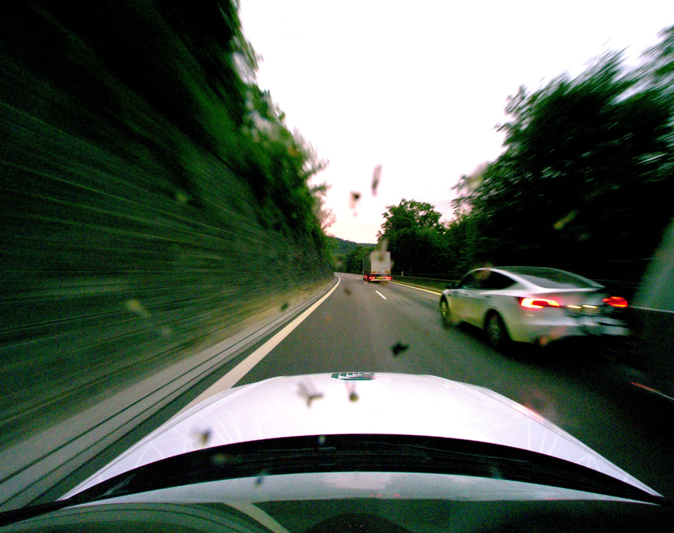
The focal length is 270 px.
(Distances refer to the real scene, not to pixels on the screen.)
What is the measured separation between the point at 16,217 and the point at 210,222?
3.93 m

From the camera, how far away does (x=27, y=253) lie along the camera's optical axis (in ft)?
9.40

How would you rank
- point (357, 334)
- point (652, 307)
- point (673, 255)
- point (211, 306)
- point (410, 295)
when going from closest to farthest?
point (652, 307)
point (673, 255)
point (211, 306)
point (357, 334)
point (410, 295)

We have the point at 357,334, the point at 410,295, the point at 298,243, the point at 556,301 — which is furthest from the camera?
the point at 298,243

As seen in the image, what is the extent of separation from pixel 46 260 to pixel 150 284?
136 cm

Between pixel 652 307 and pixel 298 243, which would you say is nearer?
pixel 652 307

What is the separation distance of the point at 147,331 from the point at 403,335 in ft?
16.1

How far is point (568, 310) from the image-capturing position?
11.4 ft

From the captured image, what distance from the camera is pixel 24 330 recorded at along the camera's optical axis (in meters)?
2.68

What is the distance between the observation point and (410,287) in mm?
23417

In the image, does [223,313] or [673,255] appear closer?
[673,255]

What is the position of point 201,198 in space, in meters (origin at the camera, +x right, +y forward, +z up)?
(-3.25, 6.66, 1.60)

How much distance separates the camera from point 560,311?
3.59m

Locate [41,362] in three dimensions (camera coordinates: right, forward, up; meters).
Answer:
(-2.87, 2.75, -0.92)

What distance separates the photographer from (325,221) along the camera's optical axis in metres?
29.3

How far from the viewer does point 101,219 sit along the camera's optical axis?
3.82 meters

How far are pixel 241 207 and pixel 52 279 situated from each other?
20.7ft

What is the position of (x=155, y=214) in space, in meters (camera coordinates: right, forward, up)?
(-3.22, 4.97, 0.92)

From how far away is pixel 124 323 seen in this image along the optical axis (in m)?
3.73

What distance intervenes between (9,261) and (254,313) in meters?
5.44

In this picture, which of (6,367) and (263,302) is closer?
(6,367)

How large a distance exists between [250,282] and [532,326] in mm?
7071

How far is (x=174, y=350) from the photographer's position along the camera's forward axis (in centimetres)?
446
